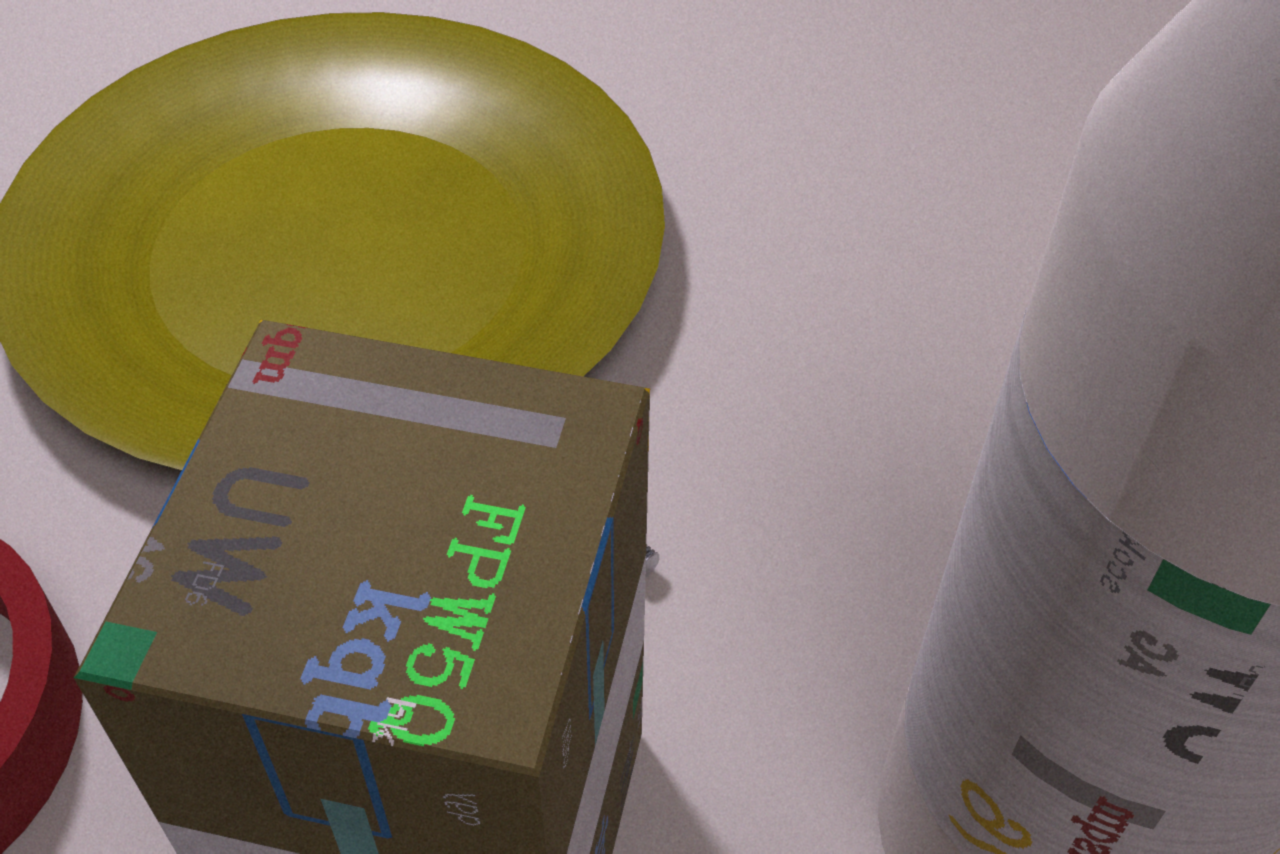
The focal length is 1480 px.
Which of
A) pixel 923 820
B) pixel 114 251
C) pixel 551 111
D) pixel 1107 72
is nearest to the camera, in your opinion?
pixel 923 820

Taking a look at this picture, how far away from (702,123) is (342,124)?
11.4cm

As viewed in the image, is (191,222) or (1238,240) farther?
(191,222)

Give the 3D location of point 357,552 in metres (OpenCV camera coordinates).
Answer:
(-0.042, 0.019, 0.222)

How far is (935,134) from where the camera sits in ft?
1.55

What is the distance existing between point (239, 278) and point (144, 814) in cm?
16.1

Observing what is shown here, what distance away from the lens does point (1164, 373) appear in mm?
174

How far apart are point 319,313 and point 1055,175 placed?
0.23m

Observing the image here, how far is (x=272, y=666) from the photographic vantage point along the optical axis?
21.0cm

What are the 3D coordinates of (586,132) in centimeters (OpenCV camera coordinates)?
(-1.6, -9.0, 45.0)

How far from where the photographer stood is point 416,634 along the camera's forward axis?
213mm

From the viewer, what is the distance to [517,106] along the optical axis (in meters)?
0.46

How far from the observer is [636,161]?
0.44 m

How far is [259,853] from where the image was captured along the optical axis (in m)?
0.25

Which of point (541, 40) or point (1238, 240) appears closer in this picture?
point (1238, 240)

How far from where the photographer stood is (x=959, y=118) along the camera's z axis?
0.48 meters

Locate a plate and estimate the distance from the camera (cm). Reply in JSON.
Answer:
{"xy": [320, 216], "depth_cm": 44.1}

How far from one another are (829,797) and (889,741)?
20mm
